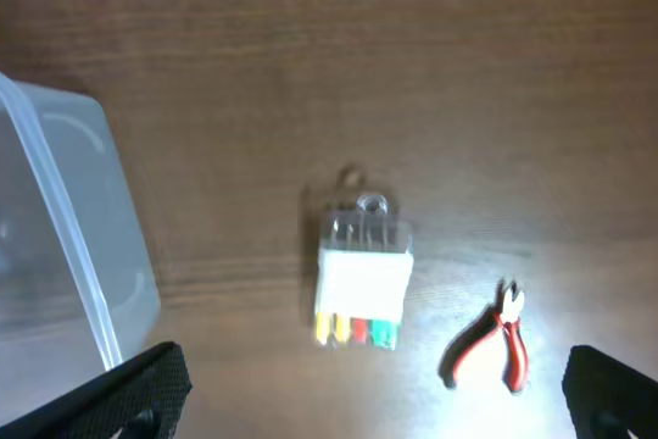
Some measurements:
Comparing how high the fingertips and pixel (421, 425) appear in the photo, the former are higher.
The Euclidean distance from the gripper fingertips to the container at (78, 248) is 16.9 centimeters.
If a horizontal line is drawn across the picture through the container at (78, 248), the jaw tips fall below it.
